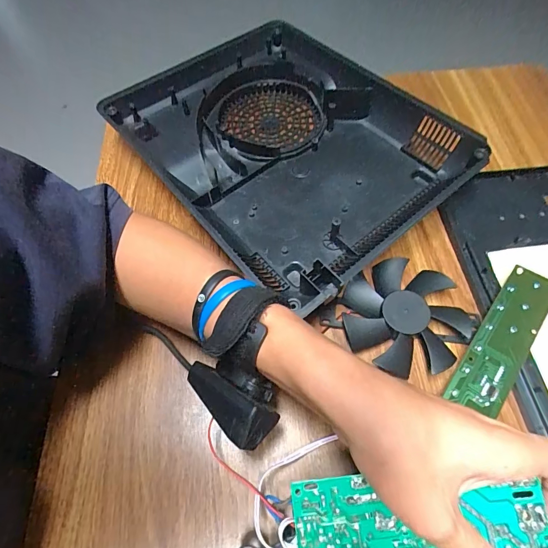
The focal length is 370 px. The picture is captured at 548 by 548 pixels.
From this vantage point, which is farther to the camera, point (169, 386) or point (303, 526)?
point (169, 386)

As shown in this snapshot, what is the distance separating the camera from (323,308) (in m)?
0.343

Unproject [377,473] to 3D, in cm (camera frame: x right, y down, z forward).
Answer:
(5.4, 10.3, 19.0)

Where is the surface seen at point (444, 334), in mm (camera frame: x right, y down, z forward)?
(150, 54, 324)

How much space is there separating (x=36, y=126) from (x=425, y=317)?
54.8cm

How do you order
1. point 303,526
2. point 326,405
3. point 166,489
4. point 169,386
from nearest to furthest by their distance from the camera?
point 326,405 → point 303,526 → point 166,489 → point 169,386

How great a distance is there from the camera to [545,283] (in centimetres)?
32.5

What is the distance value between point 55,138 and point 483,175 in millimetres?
547

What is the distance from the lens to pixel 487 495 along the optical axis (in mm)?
218

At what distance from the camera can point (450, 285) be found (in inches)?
12.99

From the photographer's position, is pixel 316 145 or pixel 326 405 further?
pixel 316 145

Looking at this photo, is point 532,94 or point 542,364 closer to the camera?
point 542,364

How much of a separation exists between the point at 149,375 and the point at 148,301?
86 millimetres

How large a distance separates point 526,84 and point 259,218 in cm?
41.5

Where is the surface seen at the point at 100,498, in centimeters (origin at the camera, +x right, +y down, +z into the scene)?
(-12.9, 16.7, 27.3)

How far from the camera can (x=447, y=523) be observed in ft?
0.605

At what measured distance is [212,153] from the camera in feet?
1.368

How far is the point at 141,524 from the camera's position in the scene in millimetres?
266

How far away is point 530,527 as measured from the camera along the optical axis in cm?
21.3

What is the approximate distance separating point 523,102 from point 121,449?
588mm

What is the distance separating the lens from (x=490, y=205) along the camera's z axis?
1.289 ft

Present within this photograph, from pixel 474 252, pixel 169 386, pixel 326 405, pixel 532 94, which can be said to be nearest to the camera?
pixel 326 405

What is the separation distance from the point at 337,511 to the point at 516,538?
10.3 centimetres
